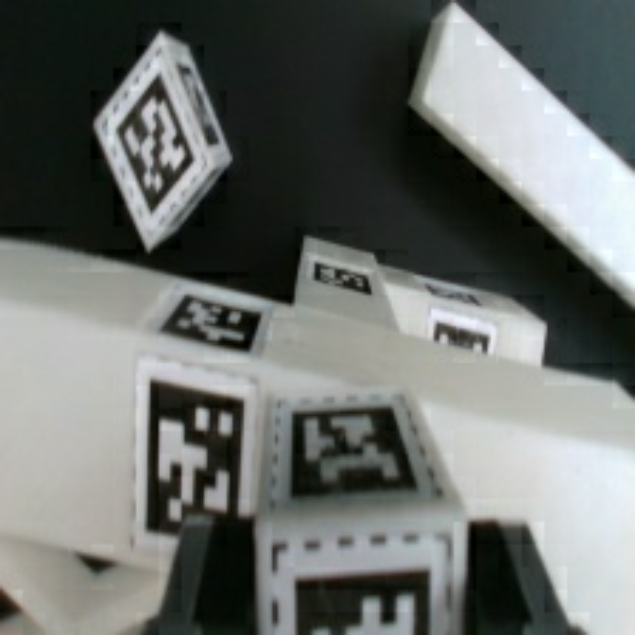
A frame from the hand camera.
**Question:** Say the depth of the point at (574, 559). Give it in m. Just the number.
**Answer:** 0.102

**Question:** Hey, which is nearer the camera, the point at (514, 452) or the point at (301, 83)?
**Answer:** point at (514, 452)

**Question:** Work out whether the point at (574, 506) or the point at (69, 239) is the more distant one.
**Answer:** point at (69, 239)

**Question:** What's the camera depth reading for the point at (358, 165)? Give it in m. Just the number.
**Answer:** 0.188

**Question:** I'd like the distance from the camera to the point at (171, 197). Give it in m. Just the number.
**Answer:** 0.161

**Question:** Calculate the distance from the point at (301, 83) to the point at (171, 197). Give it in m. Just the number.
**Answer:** 0.059

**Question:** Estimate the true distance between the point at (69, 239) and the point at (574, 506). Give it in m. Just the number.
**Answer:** 0.194

